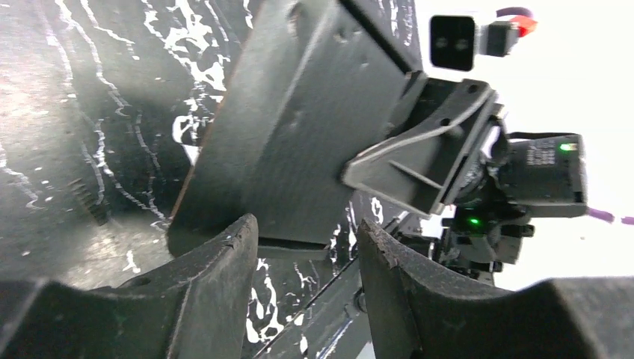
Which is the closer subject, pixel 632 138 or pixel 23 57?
pixel 23 57

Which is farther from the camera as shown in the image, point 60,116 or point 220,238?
point 60,116

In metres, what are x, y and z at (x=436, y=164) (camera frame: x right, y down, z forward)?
(0.086, -0.013, 0.222)

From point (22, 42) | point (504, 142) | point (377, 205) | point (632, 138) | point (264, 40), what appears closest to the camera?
point (264, 40)

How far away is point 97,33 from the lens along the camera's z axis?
19.3 centimetres

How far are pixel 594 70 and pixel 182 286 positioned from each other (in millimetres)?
684

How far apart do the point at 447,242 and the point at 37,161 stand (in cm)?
43.4

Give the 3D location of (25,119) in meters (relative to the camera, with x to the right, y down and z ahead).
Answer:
(-0.150, -0.033, 0.167)

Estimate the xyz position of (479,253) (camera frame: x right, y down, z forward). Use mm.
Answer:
(171, 72, 326)

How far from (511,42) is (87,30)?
0.28 meters

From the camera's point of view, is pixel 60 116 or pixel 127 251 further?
pixel 127 251

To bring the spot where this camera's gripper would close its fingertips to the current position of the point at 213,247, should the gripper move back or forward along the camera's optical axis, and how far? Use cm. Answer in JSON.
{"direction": "back", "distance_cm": 4.7}

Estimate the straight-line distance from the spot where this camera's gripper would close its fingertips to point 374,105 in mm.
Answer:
79

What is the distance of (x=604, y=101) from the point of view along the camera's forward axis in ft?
1.70

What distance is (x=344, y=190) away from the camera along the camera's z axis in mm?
194

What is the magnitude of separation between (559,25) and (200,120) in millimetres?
595

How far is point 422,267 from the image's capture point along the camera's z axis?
8.6 cm

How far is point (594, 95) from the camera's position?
1.712 feet

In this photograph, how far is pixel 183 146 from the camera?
23.7 cm

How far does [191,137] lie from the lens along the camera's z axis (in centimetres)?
24.1

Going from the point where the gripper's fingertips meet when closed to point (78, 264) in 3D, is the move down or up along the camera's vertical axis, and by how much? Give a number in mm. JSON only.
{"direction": "down", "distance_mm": 30}

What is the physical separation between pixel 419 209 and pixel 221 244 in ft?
0.52

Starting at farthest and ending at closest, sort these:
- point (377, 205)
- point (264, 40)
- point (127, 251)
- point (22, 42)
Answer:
point (377, 205), point (127, 251), point (22, 42), point (264, 40)

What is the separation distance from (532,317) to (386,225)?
1.537 ft

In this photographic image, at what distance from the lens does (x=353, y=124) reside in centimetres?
17.7

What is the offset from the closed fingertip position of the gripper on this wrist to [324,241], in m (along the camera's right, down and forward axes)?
(0.011, 0.019, 0.052)

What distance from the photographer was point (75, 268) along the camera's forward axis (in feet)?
0.60
